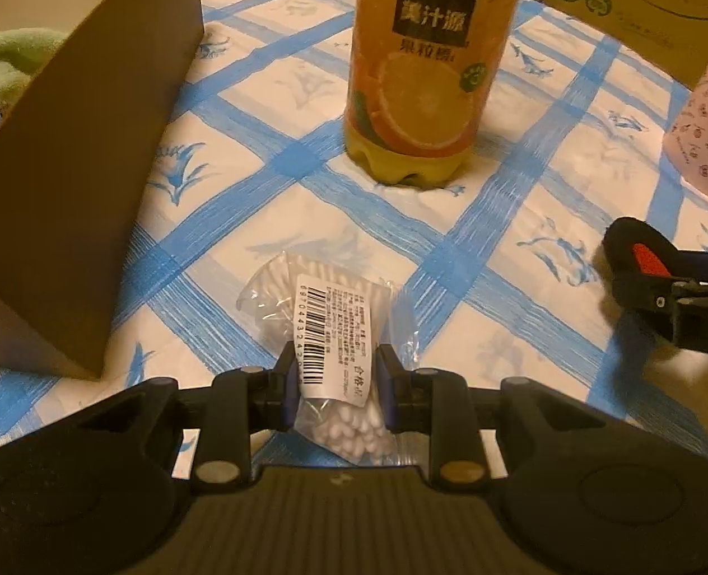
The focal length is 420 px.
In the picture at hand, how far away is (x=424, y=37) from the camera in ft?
0.549

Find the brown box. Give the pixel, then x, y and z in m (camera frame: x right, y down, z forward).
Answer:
(71,165), at (-0.117, -0.048, 0.139)

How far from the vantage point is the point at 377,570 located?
0.044 m

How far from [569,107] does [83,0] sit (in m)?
0.478

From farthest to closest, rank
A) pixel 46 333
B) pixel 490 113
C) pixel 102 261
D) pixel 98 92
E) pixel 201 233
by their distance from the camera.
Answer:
pixel 490 113 > pixel 201 233 > pixel 102 261 > pixel 98 92 > pixel 46 333

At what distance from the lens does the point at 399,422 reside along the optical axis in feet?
0.337

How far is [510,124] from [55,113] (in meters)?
0.301

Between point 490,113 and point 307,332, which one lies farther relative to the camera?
point 490,113

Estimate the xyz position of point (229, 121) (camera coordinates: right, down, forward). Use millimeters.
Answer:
(-88, -117, 271)

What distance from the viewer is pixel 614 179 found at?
10.75 inches

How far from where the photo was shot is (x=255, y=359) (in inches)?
7.44

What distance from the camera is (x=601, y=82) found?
35.5 centimetres

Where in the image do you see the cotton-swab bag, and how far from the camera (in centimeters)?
(329, 344), 14.0 centimeters

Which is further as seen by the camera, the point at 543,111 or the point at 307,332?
the point at 543,111

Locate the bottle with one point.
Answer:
[421,36]

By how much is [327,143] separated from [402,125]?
0.068 meters

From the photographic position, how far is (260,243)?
0.726 ft

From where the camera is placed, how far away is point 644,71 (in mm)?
393

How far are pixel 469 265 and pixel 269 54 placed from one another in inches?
10.00

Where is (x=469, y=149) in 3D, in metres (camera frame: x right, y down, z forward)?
(0.074, -0.086, 0.247)
